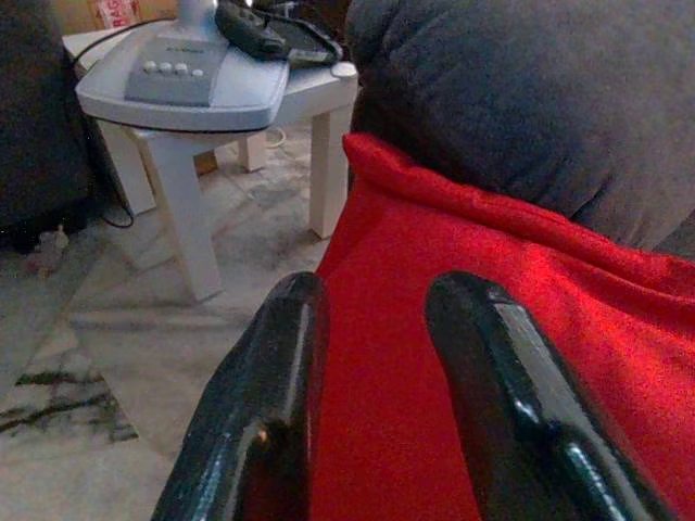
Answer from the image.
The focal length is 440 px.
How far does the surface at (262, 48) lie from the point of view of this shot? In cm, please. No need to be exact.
Looks like 54 centimetres.

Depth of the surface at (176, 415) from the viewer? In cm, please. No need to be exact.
I'd say 64 centimetres.

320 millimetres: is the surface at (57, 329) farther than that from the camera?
Yes.

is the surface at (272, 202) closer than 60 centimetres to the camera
No.

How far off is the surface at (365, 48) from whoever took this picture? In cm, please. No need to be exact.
Approximately 30 centimetres.

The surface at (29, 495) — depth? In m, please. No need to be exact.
It's about 0.55 metres away.

